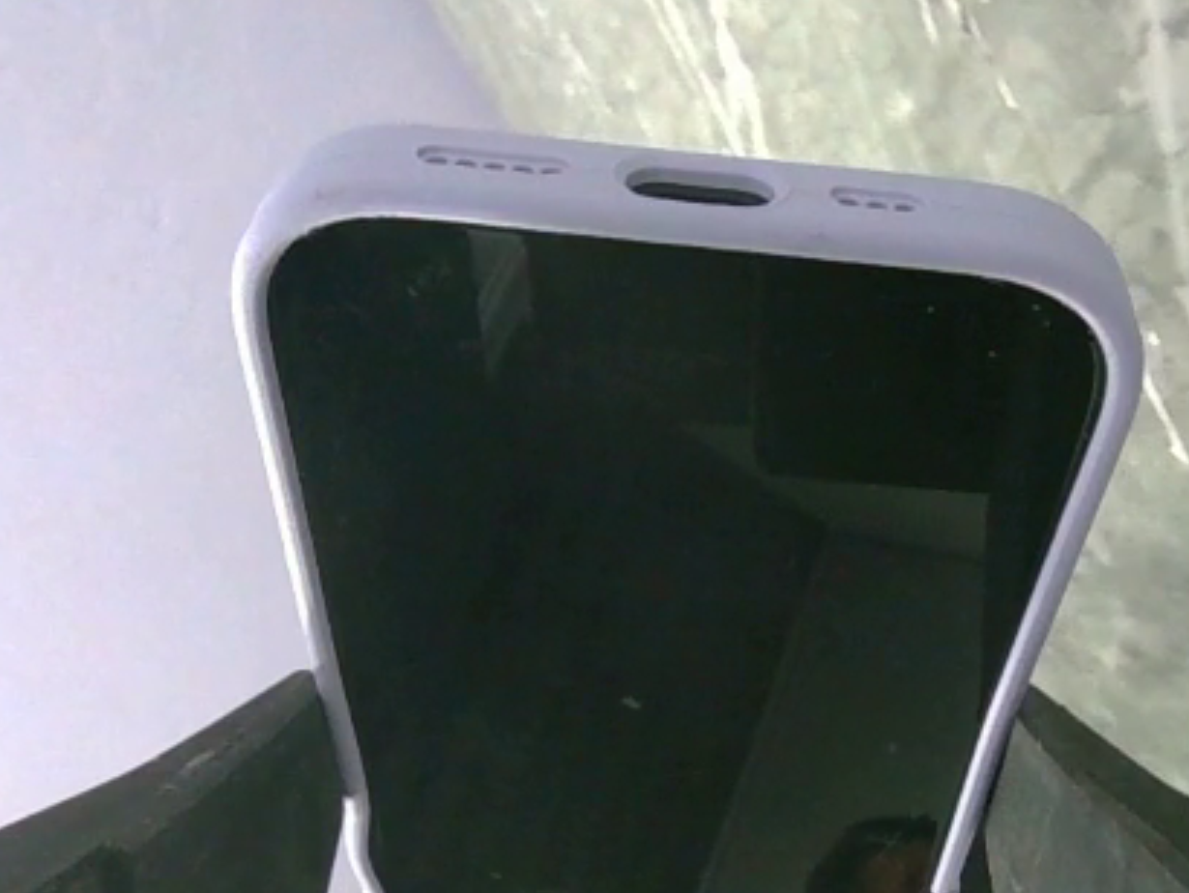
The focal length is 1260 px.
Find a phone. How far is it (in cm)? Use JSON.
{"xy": [694, 407], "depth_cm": 10.8}
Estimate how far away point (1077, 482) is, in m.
0.107
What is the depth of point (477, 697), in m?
0.133
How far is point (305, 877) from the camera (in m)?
0.123
